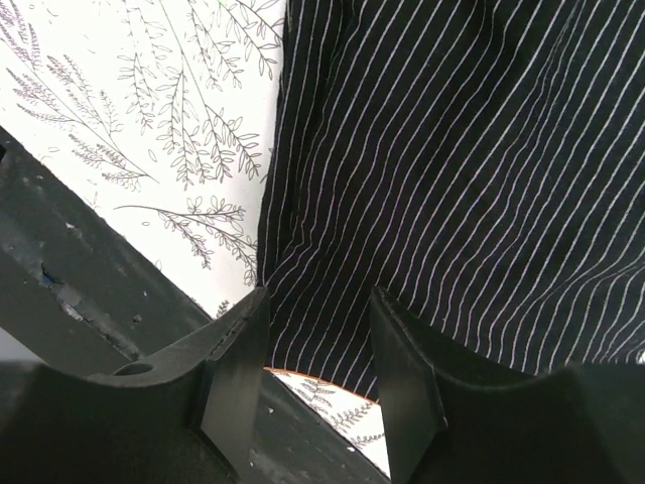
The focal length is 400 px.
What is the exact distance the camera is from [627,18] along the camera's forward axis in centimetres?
11.2

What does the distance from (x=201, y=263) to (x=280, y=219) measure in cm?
5.2

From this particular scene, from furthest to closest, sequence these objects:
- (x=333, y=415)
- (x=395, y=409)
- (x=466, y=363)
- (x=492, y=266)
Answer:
(x=333, y=415) → (x=492, y=266) → (x=395, y=409) → (x=466, y=363)

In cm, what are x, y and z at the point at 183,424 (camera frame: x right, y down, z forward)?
(-2.1, 2.7, 6.0)

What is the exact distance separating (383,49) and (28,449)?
130 mm

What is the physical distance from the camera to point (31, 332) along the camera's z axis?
23.5 cm

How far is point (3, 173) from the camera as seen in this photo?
192 millimetres

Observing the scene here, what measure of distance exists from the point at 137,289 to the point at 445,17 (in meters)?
0.183

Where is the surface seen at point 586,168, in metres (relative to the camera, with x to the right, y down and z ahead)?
(0.084, -0.025, 0.126)

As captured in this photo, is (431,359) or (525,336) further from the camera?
(525,336)

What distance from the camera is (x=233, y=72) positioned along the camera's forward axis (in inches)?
5.76

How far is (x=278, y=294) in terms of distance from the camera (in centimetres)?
15.7

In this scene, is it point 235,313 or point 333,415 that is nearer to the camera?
point 235,313

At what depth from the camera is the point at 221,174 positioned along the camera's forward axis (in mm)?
165

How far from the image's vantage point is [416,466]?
7.7 centimetres

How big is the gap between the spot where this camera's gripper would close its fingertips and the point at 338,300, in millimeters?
10

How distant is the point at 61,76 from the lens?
0.527ft

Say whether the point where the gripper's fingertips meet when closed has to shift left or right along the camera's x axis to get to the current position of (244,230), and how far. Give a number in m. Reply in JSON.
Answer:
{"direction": "left", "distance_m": 0.033}

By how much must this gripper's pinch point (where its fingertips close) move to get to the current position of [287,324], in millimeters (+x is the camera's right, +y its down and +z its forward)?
(-12, 11, 7)

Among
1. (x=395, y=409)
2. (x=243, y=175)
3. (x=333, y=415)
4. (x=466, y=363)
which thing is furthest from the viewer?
(x=333, y=415)

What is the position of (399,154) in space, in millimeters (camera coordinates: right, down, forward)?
(27, -32, 137)

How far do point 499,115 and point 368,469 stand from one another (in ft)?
0.657

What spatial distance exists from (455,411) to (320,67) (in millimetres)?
119

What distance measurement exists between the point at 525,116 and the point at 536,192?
0.025 meters

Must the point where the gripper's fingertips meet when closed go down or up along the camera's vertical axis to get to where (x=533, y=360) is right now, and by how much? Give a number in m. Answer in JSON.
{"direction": "down", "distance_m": 0.025}

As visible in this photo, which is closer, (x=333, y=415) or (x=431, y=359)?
(x=431, y=359)

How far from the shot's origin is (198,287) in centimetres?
19.4
